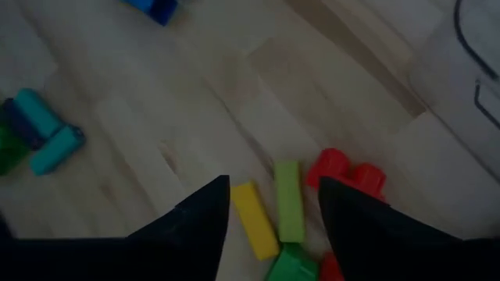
The yellow block near (x=254, y=220) measures 2.6 centimeters across.
At its longest, the long green block near (x=289, y=200) measures roughly 7.5 centimeters.
From the image, the width of the long green block near (x=289, y=200) is estimated at 2.4 centimeters.
